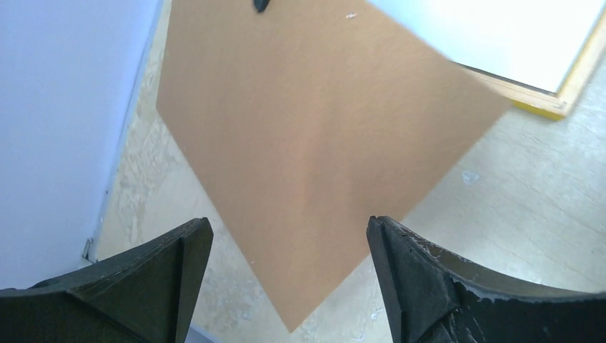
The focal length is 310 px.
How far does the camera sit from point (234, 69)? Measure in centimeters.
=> 30.1
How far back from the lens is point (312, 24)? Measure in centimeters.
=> 22.8
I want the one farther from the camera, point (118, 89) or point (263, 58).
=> point (118, 89)
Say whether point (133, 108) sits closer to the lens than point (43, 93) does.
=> No
